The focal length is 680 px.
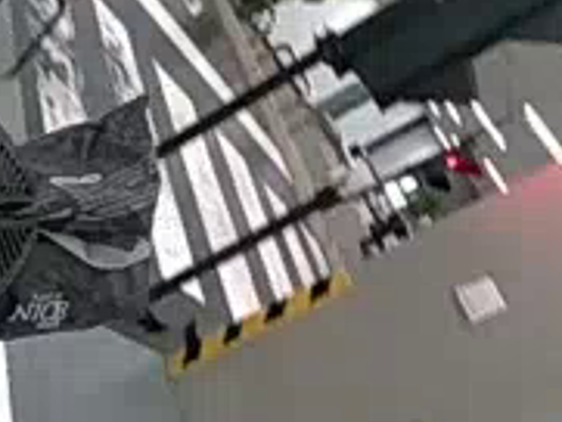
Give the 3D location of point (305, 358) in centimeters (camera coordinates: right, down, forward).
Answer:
(8.4, 52.7, 242.1)

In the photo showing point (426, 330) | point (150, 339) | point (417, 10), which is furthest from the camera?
point (150, 339)

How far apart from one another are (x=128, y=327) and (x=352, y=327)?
83.6cm

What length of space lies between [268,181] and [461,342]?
4518 mm

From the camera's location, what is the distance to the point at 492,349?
219.2 centimetres

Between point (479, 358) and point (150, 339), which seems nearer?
point (479, 358)

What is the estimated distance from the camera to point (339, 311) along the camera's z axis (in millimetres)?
2460

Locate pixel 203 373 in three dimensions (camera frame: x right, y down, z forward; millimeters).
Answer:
(-299, 620, 2557)

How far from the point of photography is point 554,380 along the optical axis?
208.3 cm

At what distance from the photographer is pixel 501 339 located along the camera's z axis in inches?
86.41

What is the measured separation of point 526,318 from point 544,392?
0.784 feet

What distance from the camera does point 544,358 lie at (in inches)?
83.47

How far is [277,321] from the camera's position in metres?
2.540

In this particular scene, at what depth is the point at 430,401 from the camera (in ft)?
7.177

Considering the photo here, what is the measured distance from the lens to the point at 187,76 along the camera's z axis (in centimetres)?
580.3

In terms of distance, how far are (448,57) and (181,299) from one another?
171.1 cm

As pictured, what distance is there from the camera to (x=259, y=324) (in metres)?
2.568

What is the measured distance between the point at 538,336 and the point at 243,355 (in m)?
1.028

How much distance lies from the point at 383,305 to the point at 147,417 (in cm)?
91.1

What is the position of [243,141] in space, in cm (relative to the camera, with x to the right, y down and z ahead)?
(-37.3, -67.8, 653.5)

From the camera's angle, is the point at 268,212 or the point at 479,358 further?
the point at 268,212

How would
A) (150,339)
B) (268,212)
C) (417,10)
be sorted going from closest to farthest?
(417,10) → (150,339) → (268,212)
